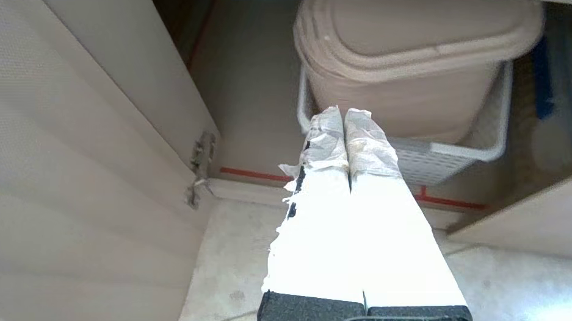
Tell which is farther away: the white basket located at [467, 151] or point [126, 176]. the white basket located at [467, 151]
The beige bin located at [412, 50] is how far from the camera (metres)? about 0.378m
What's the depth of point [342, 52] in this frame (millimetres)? about 387mm
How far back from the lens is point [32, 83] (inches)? about 10.1in
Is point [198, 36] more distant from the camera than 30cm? yes
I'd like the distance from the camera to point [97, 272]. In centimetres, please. about 37.3cm
